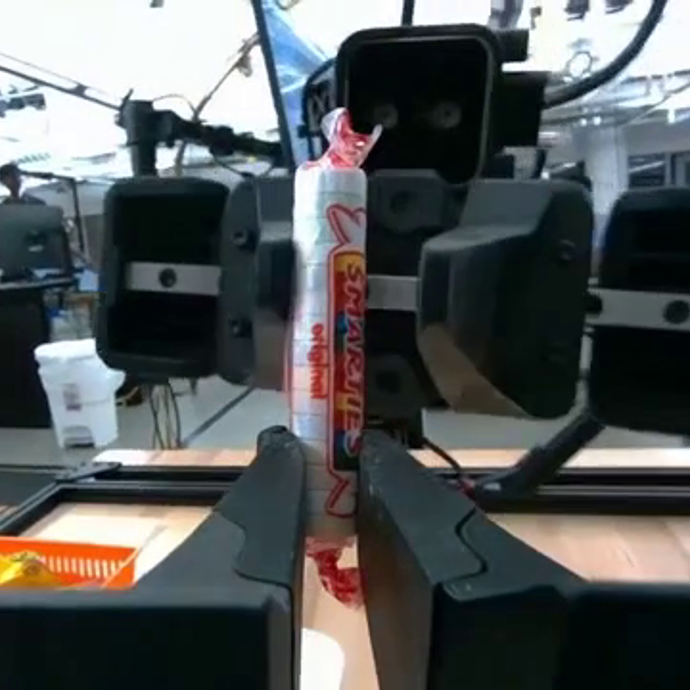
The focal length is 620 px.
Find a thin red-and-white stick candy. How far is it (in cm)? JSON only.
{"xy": [330, 305], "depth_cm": 10.2}
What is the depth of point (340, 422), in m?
0.099
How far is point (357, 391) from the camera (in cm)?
10.1
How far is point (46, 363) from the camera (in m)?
3.668
